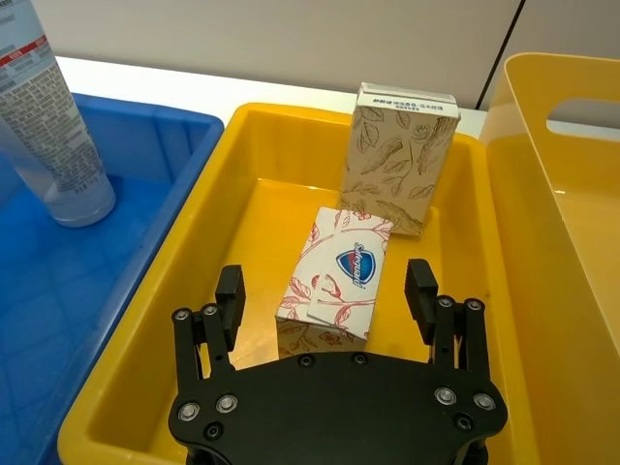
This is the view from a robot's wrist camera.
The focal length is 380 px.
Prompt: What's the as-the-crow-flies distance from the small yellow tray near (217, 223) to the beige carton near (398, 159)?
A: 26 cm
B: 54 cm
C: 13 cm
Response: C

Prompt: What's the as-the-crow-flies distance from the point at (98, 86) to the point at (110, 229)?
A: 22 cm
B: 32 cm
Response: A

Prompt: What's the as-the-crow-flies distance from the point at (278, 199) to the point at (325, 285)?
A: 10 cm
B: 18 cm
Response: B

Prompt: What's the as-the-crow-flies distance from the point at (31, 365) to the point at (336, 108)?
A: 35 cm
B: 20 cm
Response: A

Prompt: Tell me the distance from the viewpoint to the small yellow tray near (217, 223).
A: 54 cm
B: 25 cm
C: 12 cm
Response: B

Prompt: Which is the more faraway one, the beige carton near (398, 159) or the point at (325, 285)?
A: the beige carton near (398, 159)
B: the point at (325, 285)
Response: A

Prompt: Need depth of the point at (31, 365) from the camera.
A: 22 cm
B: 74 cm
C: 135 cm
D: 40 cm
Response: A

